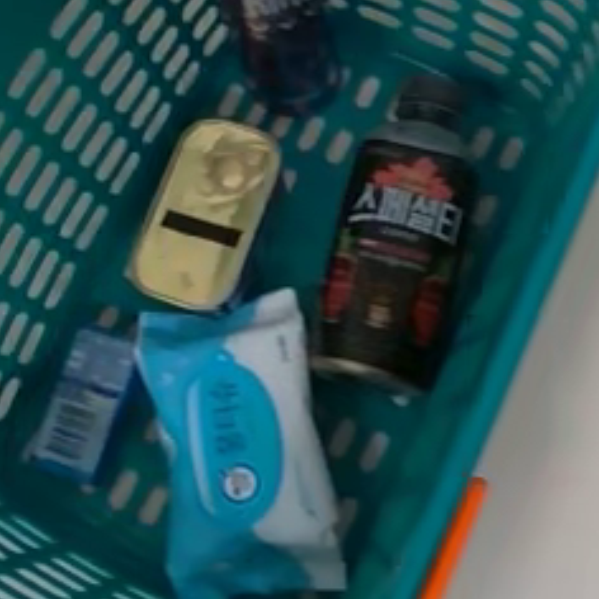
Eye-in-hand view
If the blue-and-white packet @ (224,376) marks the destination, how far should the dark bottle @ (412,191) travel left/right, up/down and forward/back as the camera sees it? 90 mm to the left, then 89 mm down, then 15 mm back.
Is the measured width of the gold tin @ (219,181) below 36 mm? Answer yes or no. No.
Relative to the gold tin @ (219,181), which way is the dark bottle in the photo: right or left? Right.
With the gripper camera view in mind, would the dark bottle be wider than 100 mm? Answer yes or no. No.
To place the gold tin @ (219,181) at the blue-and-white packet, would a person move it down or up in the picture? Down.
